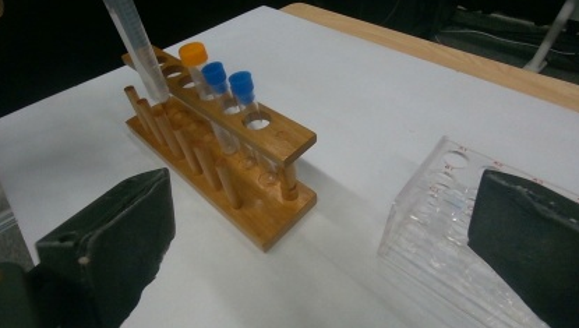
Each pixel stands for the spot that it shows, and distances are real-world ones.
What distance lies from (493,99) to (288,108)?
0.249m

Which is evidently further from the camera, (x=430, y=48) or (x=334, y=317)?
(x=430, y=48)

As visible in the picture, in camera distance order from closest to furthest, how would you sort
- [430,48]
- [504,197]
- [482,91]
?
[504,197]
[482,91]
[430,48]

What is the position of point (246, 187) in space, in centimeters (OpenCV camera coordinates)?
(-4.0, 2.2, 27.9)

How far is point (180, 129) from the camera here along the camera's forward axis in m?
0.251

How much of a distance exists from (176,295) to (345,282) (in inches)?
5.09

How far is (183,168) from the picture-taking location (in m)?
0.303

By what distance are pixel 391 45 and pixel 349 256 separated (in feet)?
1.314

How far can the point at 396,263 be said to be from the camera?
237 millimetres

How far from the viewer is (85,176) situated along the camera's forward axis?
0.323 metres

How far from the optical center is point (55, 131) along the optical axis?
37.9cm

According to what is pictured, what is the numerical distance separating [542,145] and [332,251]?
25.1cm

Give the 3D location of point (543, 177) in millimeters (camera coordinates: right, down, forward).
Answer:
(239, 13, 282)

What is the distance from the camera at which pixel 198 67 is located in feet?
0.780

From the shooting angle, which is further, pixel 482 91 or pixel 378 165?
pixel 482 91

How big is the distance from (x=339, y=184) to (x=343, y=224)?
0.143 feet

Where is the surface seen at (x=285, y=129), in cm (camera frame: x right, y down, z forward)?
(-0.3, -2.6, 22.4)

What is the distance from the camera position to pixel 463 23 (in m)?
1.801

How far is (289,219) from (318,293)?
0.061 m

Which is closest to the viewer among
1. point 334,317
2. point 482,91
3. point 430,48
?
point 334,317

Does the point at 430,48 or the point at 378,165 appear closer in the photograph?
the point at 378,165

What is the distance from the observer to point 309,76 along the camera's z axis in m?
0.426

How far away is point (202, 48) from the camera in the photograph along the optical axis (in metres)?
0.234
